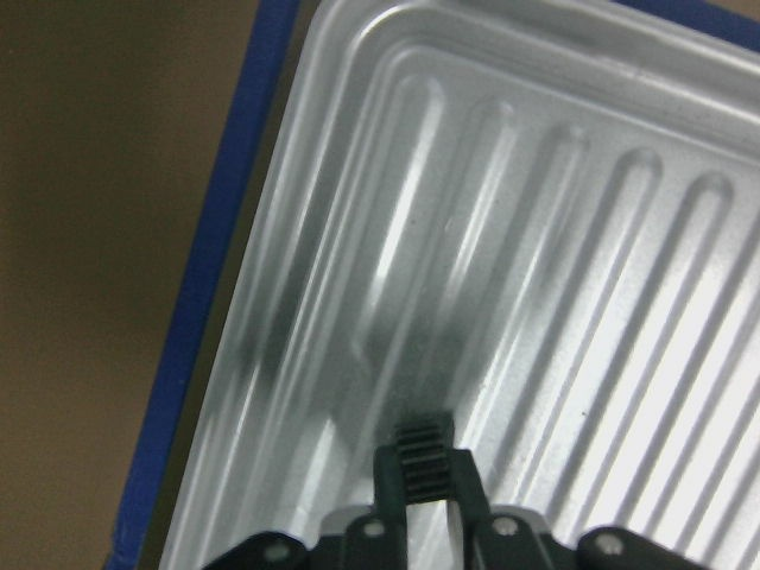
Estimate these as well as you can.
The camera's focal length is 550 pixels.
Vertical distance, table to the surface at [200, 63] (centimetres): 0.0
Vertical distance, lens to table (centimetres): 15.2
